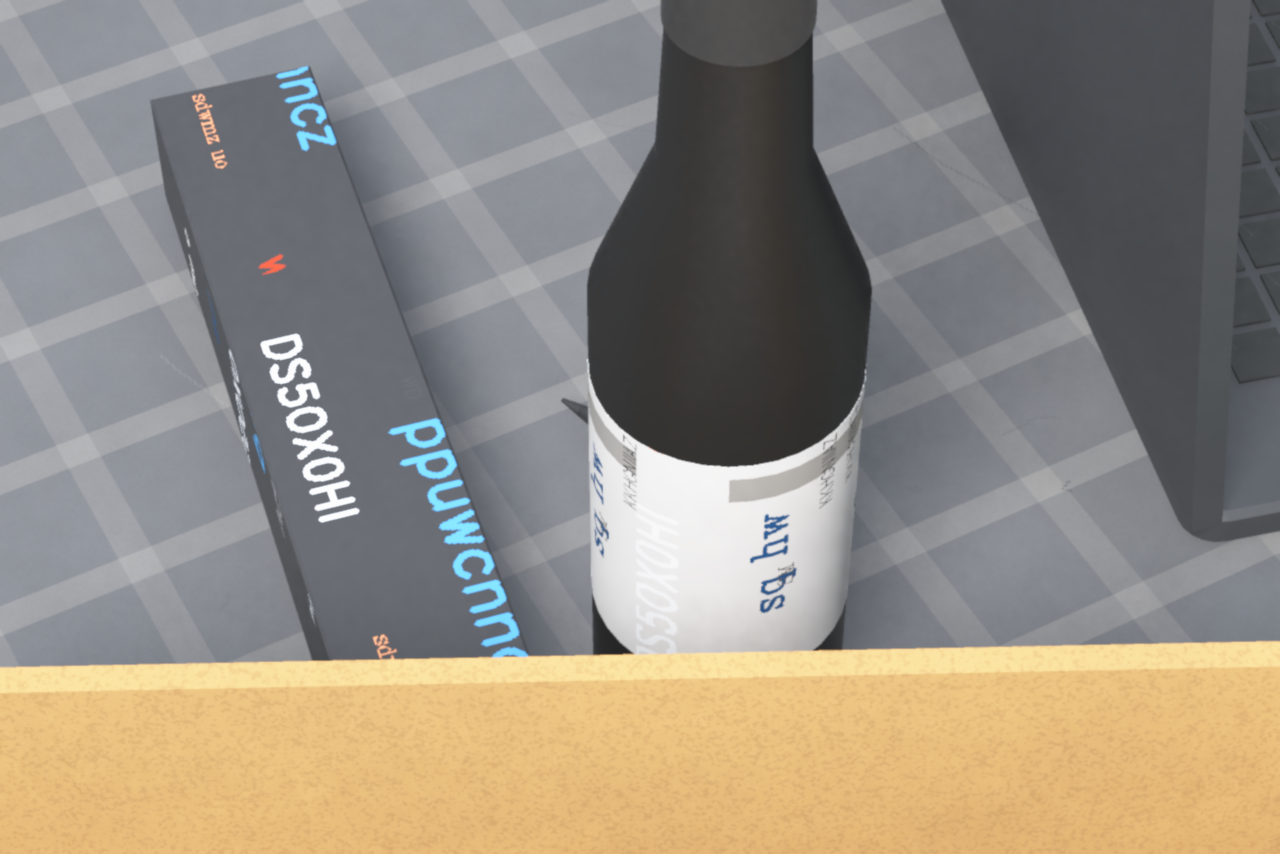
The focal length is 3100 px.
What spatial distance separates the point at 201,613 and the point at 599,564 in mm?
120

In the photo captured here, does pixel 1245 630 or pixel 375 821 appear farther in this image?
pixel 1245 630

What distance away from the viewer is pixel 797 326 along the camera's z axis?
628 millimetres

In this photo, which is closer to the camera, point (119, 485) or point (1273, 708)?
point (1273, 708)

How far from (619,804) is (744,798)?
0.026m

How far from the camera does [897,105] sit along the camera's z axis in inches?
35.01

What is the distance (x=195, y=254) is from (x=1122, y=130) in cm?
24.4

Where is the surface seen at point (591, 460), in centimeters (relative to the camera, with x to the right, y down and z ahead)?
(-1.1, 0.7, 68.4)

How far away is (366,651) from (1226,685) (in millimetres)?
205

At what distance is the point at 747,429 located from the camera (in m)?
0.640

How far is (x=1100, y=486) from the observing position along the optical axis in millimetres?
795

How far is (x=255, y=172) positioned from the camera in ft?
2.680

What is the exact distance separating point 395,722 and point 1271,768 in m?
0.180

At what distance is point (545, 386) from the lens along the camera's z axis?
0.818 m

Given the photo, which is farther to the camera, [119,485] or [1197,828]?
[119,485]

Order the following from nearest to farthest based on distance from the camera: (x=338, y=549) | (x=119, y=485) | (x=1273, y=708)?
(x=1273, y=708), (x=338, y=549), (x=119, y=485)

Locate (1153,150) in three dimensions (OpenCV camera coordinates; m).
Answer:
(0.119, -0.064, 0.716)

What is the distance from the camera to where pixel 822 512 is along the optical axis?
67.3cm

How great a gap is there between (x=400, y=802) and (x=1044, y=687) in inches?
5.27

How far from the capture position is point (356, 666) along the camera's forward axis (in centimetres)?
60.8

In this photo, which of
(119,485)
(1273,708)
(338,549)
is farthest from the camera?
(119,485)

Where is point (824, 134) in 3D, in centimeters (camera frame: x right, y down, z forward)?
(5.3, -8.3, 88.1)

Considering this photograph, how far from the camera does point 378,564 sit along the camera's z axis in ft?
2.395
